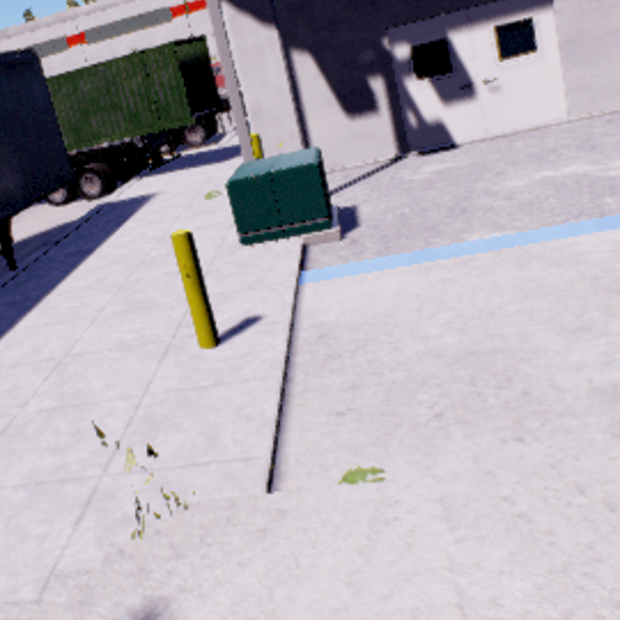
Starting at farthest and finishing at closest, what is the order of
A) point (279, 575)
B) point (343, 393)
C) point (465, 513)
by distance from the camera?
point (343, 393) → point (465, 513) → point (279, 575)

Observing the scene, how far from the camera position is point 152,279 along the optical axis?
9988mm

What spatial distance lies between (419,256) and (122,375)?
3843 millimetres

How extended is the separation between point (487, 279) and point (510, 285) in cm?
33

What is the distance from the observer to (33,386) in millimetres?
7146

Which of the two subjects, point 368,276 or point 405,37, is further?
point 405,37

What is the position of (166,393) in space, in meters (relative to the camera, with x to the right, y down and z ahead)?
(-1.30, 0.72, 6.44)

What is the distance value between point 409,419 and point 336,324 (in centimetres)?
205

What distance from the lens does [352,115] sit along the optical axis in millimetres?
15005

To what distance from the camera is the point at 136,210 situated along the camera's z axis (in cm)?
1540

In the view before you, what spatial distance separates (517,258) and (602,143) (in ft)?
17.9

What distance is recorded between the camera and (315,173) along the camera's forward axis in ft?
33.3

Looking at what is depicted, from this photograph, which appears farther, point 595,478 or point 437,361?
point 437,361

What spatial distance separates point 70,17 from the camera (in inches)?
2629

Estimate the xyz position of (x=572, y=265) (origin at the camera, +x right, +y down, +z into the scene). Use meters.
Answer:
(2.48, -0.49, 7.77)

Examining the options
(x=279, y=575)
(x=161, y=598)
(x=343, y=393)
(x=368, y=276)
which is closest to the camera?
(x=161, y=598)

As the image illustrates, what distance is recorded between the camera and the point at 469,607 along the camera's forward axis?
2134 millimetres

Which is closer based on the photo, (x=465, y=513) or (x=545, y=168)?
(x=465, y=513)

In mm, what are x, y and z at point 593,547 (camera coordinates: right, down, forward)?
(875, 745, 2676)

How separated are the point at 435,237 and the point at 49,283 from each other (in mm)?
5753

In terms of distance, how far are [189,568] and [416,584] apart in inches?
39.2

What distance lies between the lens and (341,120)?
15.0 meters

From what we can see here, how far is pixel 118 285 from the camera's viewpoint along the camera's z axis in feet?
32.9
